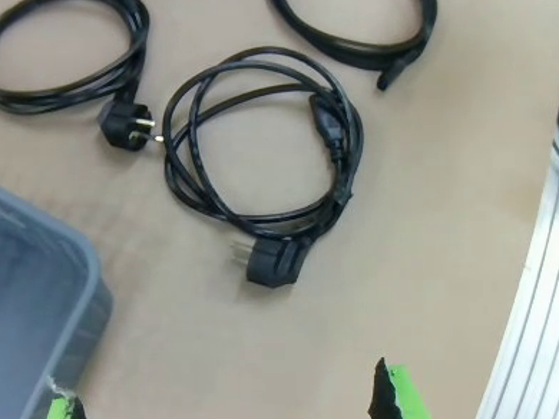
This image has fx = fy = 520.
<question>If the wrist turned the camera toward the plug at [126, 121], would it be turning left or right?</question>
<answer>left</answer>
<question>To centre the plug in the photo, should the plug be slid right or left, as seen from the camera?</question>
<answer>right</answer>
